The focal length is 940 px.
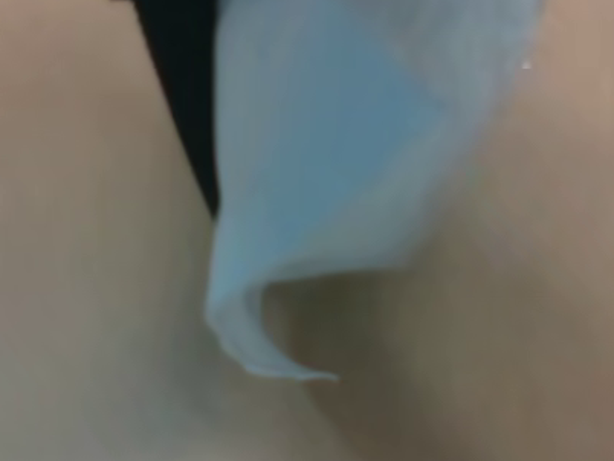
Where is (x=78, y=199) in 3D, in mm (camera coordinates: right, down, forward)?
(-34, -5, 139)

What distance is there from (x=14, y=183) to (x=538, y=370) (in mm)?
80

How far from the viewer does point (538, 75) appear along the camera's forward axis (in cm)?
14.8

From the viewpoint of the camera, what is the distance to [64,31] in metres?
0.151

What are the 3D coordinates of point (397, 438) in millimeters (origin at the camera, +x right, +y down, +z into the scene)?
(12, 27, 124)

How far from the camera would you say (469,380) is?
12.7cm

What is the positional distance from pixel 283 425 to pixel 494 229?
0.136 feet

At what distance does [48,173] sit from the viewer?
0.461 ft

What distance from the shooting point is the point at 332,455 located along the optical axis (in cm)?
12.3

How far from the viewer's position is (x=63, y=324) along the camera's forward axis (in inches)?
5.14

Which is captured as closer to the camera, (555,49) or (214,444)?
(214,444)

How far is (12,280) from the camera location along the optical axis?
13.3 cm

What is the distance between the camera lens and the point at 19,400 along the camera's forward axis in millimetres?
126

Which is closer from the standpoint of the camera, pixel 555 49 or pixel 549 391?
pixel 549 391

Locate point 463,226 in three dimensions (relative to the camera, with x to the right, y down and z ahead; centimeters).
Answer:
(2.3, -0.1, 13.7)

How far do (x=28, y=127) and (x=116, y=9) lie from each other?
25 mm

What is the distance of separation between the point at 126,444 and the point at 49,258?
0.030m

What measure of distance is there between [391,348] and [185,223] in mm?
35

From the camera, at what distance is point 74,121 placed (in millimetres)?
144

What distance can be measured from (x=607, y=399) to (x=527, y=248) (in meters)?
0.023
